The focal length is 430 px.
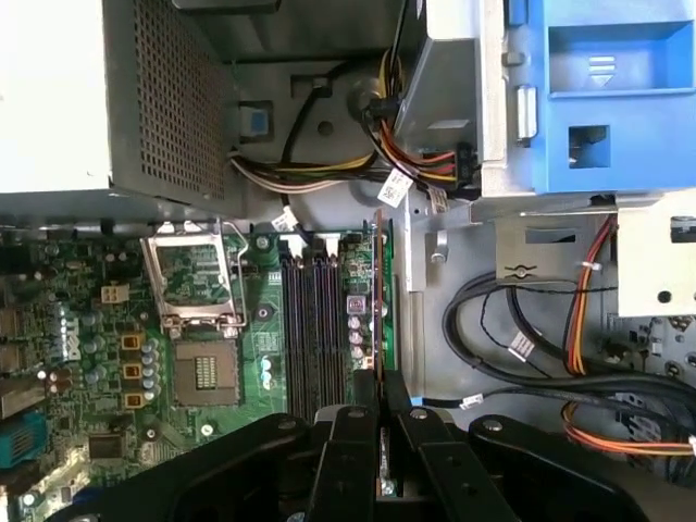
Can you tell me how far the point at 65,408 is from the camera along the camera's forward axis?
272 mm

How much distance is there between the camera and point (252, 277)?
0.874ft

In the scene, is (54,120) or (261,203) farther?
(261,203)

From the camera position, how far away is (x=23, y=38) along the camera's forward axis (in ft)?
0.398

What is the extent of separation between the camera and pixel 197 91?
0.647 feet

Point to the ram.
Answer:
(377, 315)

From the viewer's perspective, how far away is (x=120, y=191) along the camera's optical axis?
13.2cm

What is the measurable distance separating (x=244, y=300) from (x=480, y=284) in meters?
0.147

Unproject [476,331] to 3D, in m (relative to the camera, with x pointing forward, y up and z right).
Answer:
(0.283, -0.043, 0.084)

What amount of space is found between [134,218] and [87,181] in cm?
11.6

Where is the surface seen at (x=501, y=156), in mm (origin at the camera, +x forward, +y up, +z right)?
(115, 30, 41)

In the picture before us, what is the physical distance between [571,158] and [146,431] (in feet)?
0.921

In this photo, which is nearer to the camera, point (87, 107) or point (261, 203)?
point (87, 107)

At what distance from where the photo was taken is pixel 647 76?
0.114m

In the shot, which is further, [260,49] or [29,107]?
[260,49]

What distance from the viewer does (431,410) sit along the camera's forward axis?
123mm

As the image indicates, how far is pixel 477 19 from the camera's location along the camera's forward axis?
0.382 feet

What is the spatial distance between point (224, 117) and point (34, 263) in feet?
0.503
